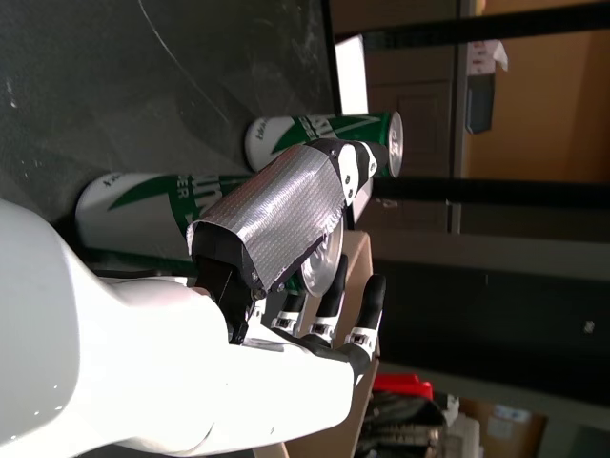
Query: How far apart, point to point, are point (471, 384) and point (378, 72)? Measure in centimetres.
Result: 213.3
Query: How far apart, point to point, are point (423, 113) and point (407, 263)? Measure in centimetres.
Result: 92.2
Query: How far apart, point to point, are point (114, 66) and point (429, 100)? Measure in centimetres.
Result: 168.9
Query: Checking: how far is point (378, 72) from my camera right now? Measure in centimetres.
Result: 168.5
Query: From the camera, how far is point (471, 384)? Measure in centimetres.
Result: 256.0
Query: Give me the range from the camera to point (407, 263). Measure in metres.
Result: 2.263
